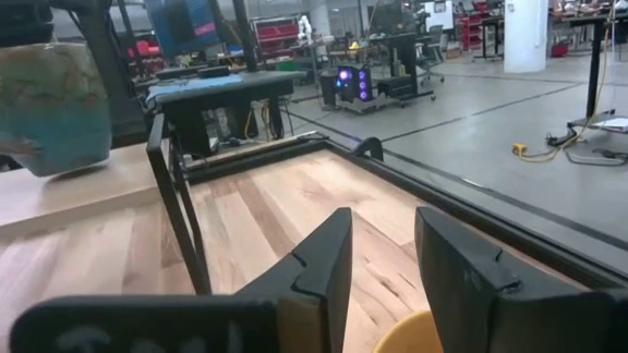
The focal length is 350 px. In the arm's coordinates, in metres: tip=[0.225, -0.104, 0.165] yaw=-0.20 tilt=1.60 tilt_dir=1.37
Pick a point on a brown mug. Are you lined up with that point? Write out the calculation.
Brown mug: pixel (52, 102)
Going straight down, the gripper lands: below the image
Offset right in the image ≈ -0.265 m
Offset up in the image ≈ 0.201 m
Image right, in the arm's axes = (cos(yaw), sin(yaw)) = (cos(-0.20), sin(-0.20)) = (0.980, -0.199)
Image up, in the arm's axes = (-sin(yaw), cos(yaw)) = (0.199, 0.980)
Move = offset right × image right + offset up × image up = -0.265 × (0.980, -0.199) + 0.201 × (0.199, 0.980) = (-0.220, 0.250) m
Goal = tip + move = (0.225, -0.104) + (-0.220, 0.250) = (0.005, 0.146) m
Distance to move = √((-0.220)² + 0.250²) = 0.333 m
Lined up (within 0.02 m)? 0.333 ≥ 0.02, so no
